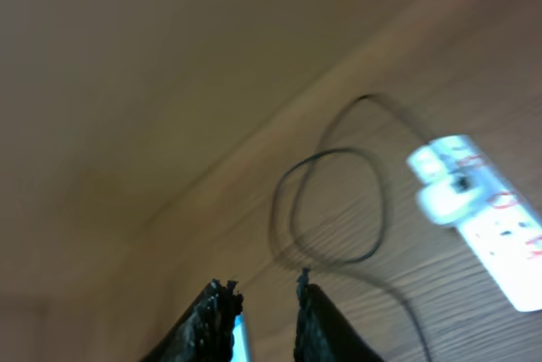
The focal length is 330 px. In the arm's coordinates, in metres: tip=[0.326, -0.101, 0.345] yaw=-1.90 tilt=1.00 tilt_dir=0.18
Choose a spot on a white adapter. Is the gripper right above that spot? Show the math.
White adapter: pixel (469, 200)
Where the gripper would land: (467, 310)
Offset right in the picture ≈ 0.031 m
Offset up in the picture ≈ 0.106 m
Picture right, in the arm's axes = (cos(yaw), sin(yaw)) = (cos(-1.90), sin(-1.90)) = (-0.323, -0.946)
Picture up, in the arm's axes = (-sin(yaw), cos(yaw)) = (0.946, -0.323)
Move = offset right × picture right + offset up × picture up = 0.031 × (-0.323, -0.946) + 0.106 × (0.946, -0.323) = (0.090, -0.064) m
Goal = tip + move = (0.326, -0.101) + (0.090, -0.064) = (0.416, -0.165) m
Distance to move = √(0.090² + (-0.064)²) = 0.110 m
Lined up (within 0.02 m)? 0.110 ≥ 0.02, so no
